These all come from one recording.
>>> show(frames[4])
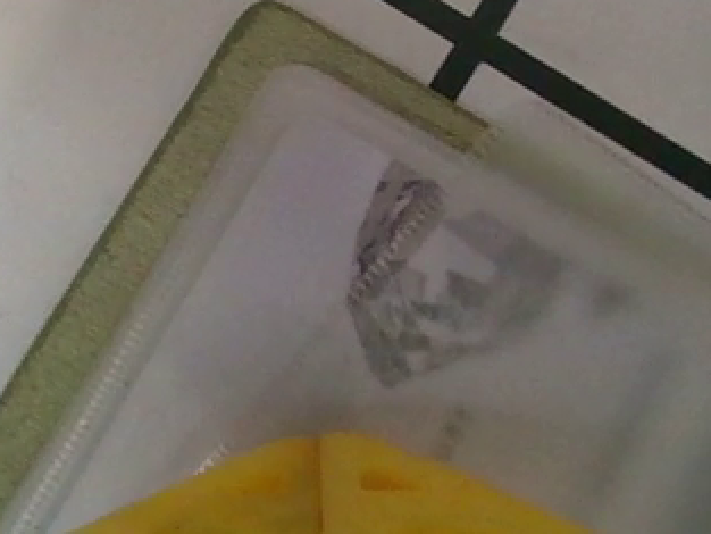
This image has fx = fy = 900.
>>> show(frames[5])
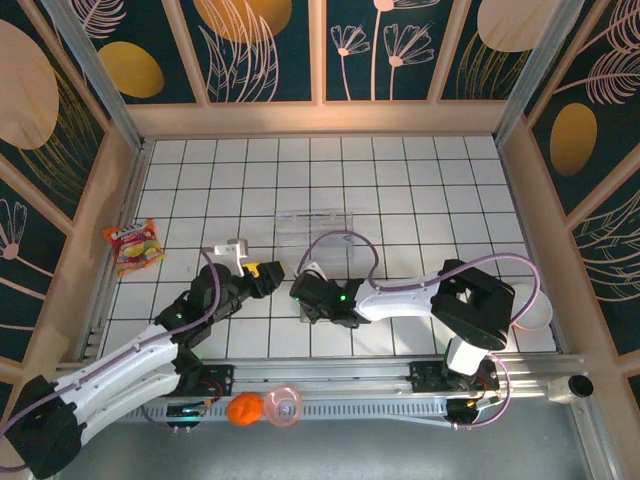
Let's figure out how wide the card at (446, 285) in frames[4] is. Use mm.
19 millimetres
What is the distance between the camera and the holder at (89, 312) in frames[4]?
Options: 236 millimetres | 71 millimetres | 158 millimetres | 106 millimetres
106 millimetres
